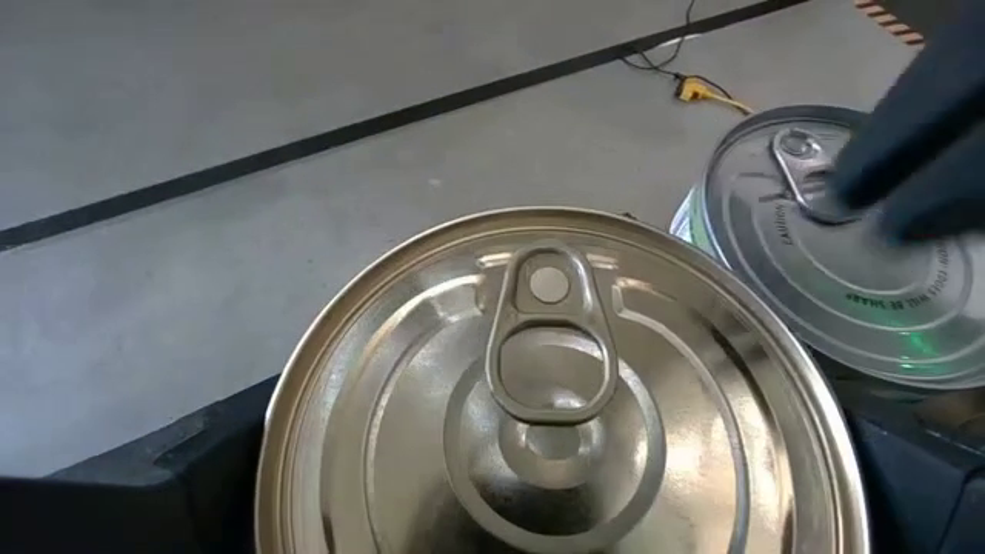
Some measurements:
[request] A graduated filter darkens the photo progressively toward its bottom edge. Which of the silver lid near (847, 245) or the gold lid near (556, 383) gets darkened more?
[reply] The gold lid
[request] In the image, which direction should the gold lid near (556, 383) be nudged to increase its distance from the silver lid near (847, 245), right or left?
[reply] Left
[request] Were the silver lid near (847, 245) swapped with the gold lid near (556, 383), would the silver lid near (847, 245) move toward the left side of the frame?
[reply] Yes
